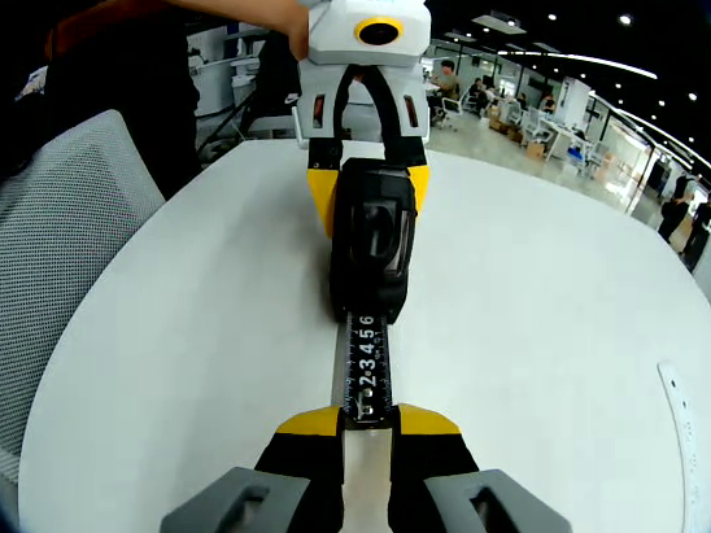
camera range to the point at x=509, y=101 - 360.0cm.
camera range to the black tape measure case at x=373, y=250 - 14.4cm.
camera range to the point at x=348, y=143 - 48.5cm.
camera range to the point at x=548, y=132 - 313.7cm.
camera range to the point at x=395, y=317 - 16.3cm.
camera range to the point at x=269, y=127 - 83.7cm.
